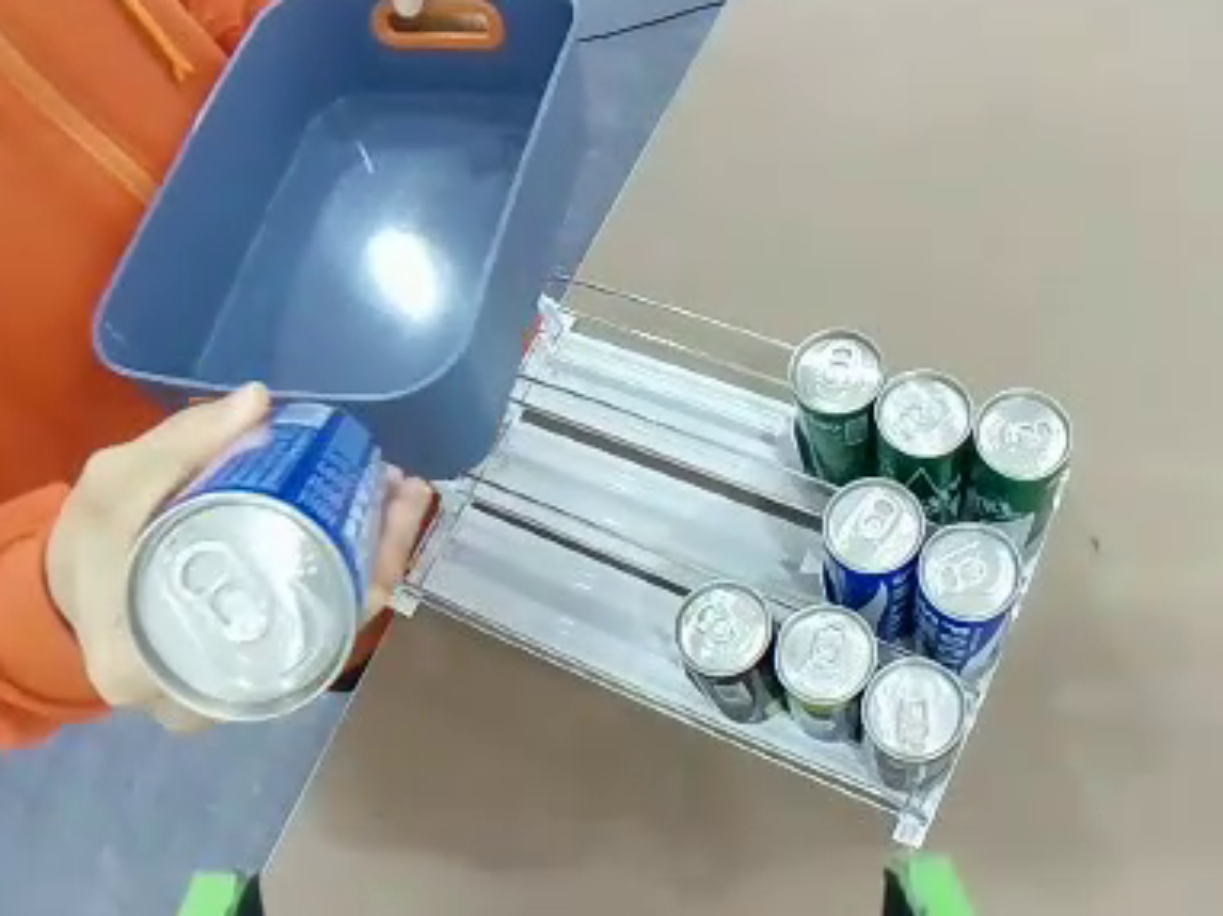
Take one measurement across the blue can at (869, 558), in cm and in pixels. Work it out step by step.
True span ~ 4.5 cm
Opposite edges: (824, 558), (914, 558)
Apparent span = 914 - 824 = 90 px
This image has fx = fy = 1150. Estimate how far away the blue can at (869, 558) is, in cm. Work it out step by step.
Depth = focal length * true span / apparent span = 1150 * 4.5 / 90 = 57.5 cm
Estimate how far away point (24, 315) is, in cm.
56.2
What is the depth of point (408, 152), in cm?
65.8
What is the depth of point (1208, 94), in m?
0.767
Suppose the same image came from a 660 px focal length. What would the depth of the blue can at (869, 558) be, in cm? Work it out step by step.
Depth = focal length * true span / apparent span = 660 * 4.5 / 90 = 33.0 cm
